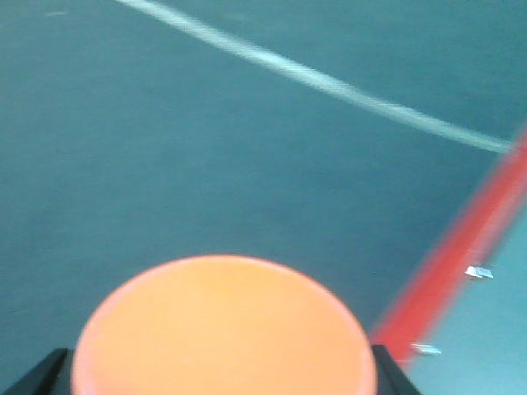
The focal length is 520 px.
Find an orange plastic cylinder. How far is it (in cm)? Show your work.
Location: (223, 362)
Edges: (71, 382), (376, 382)
Span in pixels = 376 − 71 = 305 px
True span ≈ 4.6 cm
Distance = focal length × true span / span in pixels = 520 × 4.6 / 305 = 7.8 cm
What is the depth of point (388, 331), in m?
0.439
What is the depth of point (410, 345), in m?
0.406
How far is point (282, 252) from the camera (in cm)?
48.3
